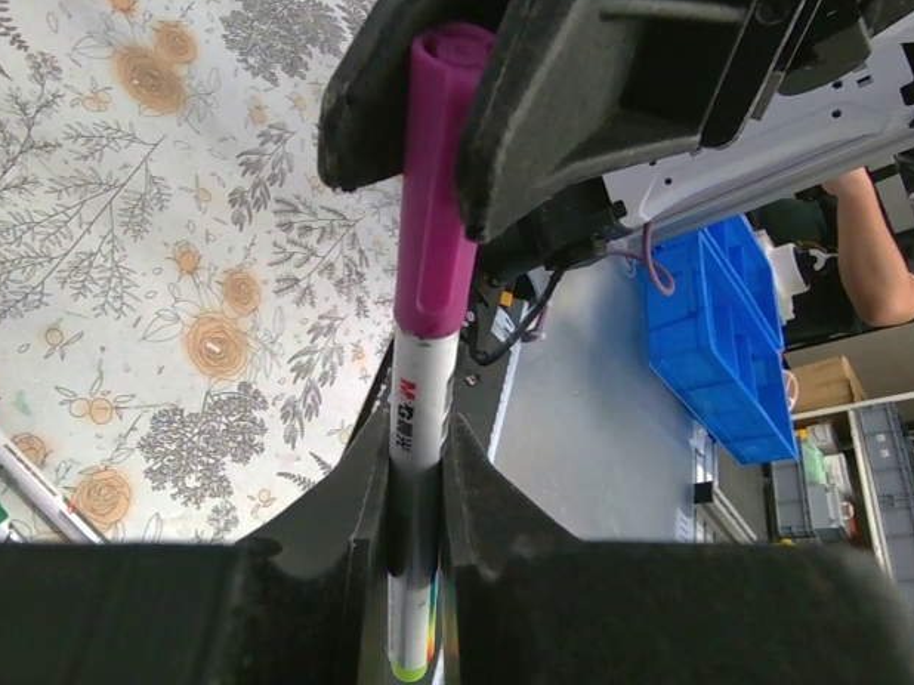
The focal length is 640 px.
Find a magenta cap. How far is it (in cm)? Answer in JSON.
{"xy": [453, 48], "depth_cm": 7.4}
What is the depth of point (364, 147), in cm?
7.7
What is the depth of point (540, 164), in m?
0.08
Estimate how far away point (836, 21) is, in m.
0.21
